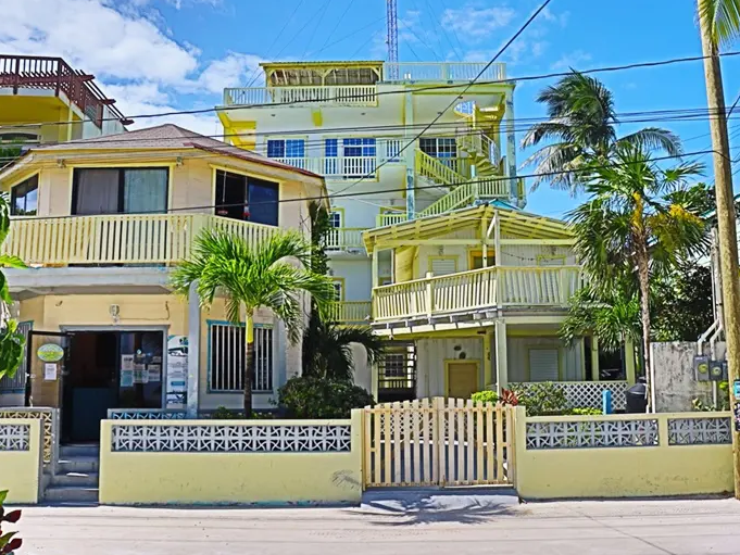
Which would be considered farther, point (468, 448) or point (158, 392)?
point (158, 392)

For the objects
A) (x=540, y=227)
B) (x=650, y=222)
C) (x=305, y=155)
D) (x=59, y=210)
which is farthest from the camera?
(x=305, y=155)

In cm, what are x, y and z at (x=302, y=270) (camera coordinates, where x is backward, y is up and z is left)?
(-1323, 12, 119)

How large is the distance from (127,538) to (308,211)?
10.5 meters

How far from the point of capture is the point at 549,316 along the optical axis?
16737 mm

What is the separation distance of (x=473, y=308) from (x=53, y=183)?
9490 mm

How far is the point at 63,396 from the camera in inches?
611

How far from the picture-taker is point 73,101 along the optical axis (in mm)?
24225

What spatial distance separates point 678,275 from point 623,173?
3.66 m

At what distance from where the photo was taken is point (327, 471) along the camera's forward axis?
10.6 metres

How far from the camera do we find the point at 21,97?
2350cm

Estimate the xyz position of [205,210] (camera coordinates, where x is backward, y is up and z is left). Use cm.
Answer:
(-1526, 137, 332)

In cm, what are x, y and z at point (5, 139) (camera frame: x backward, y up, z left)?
(-2446, 445, 1172)

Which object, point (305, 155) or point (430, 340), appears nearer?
point (430, 340)

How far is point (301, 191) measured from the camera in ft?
54.9

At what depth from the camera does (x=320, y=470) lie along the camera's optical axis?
34.7ft

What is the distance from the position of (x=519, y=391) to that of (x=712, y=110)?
7.52 meters

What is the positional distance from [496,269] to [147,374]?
313 inches

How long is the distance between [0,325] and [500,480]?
10.4m

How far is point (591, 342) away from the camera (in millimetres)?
19800

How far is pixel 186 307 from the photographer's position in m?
15.3

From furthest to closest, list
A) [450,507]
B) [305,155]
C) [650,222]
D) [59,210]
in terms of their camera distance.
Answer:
[305,155] → [59,210] → [650,222] → [450,507]

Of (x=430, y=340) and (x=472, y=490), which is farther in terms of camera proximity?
(x=430, y=340)
